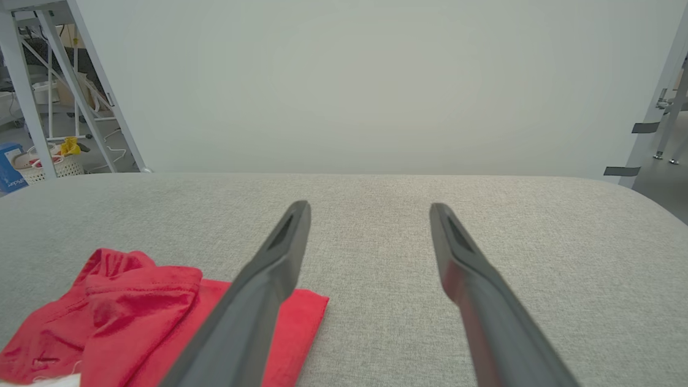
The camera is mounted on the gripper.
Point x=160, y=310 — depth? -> 8.9 inches.
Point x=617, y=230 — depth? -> 12.4 inches.
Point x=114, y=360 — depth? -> 7.6 inches.
